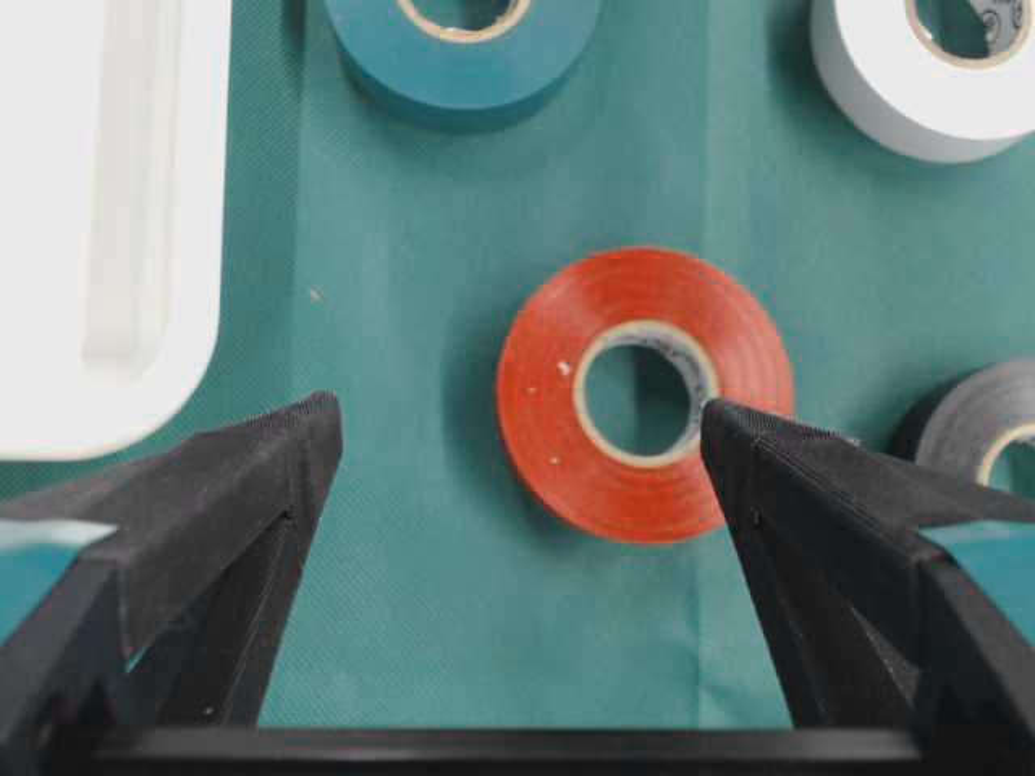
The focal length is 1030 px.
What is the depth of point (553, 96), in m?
0.281
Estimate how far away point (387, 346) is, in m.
0.271
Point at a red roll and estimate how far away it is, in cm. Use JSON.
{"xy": [649, 298], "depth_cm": 26.1}
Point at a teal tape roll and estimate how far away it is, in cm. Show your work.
Position in the image: (450, 80)
Edges: (350, 65), (573, 65)
Apparent size = 573 - 350 = 223 px
Physical size ~ 5.8 cm
Distance = focal length * physical size / apparent size = 1030 * 5.8 / 223 = 26.8 cm
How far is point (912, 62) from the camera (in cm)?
27.6
